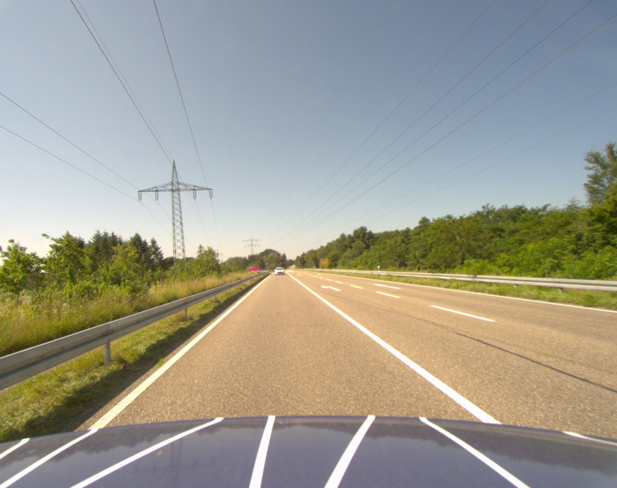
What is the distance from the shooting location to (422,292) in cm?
1636

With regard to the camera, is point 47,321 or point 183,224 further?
point 183,224

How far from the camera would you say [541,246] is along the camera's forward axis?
725 inches

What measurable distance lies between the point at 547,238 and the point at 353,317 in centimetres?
1860

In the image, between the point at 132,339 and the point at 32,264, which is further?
the point at 32,264

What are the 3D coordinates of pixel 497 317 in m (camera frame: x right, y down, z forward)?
(5.32, 2.15, 9.11)

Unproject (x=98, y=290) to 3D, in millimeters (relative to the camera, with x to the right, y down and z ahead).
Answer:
(-8624, 1868, 10915)

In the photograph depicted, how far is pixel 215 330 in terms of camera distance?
300 inches

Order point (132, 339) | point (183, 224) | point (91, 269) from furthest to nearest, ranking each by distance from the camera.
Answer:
point (183, 224), point (91, 269), point (132, 339)

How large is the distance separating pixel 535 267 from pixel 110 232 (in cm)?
8145

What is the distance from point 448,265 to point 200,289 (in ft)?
81.8

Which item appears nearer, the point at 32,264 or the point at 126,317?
the point at 126,317

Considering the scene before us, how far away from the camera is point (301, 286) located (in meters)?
22.9

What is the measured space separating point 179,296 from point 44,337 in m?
10.4

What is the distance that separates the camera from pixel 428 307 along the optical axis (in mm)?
11141

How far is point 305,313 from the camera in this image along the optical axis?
10249mm

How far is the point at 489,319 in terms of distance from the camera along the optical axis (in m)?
8.75

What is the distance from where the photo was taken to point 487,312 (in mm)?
9979

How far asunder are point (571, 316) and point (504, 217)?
50836mm

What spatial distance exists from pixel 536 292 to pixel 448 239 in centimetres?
1876

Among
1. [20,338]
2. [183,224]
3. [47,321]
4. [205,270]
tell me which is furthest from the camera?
[183,224]

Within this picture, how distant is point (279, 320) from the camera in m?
8.94

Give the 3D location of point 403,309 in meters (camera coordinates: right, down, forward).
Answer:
(3.25, 2.34, 10.74)
